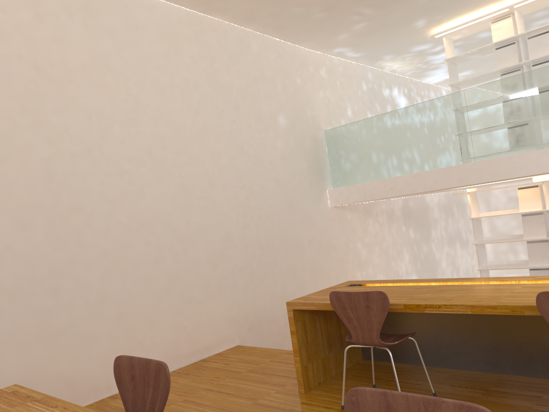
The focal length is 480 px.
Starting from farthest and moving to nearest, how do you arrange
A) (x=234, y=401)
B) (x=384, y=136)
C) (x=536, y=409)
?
1. (x=384, y=136)
2. (x=234, y=401)
3. (x=536, y=409)

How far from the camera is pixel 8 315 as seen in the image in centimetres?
321

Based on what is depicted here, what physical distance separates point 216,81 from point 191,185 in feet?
3.85

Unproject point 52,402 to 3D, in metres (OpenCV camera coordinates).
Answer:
(-0.82, 0.72, 1.75)

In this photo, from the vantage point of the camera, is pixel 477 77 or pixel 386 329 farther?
pixel 477 77

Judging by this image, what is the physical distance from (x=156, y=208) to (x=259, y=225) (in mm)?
1286

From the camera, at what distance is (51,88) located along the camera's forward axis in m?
3.63

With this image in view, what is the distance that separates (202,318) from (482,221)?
299 inches

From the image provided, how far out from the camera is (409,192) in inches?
210

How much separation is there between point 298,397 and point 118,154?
2.39m

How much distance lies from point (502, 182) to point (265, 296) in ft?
11.7

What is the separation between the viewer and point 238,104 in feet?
16.7

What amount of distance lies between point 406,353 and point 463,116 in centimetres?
275

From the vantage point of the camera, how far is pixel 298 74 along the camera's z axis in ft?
19.6

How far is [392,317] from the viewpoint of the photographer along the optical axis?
136 inches

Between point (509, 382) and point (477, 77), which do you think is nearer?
point (509, 382)

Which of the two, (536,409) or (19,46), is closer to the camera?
(536,409)

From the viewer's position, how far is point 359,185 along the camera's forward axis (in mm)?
5766

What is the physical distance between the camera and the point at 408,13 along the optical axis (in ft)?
18.0

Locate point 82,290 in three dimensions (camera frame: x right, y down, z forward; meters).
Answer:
(-1.46, 0.64, 3.61)

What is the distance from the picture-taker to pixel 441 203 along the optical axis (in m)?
8.63

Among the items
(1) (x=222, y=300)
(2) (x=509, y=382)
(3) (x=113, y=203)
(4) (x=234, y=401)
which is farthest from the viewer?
(1) (x=222, y=300)

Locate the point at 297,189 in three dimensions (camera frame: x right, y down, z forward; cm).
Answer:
(27, -19, 565)
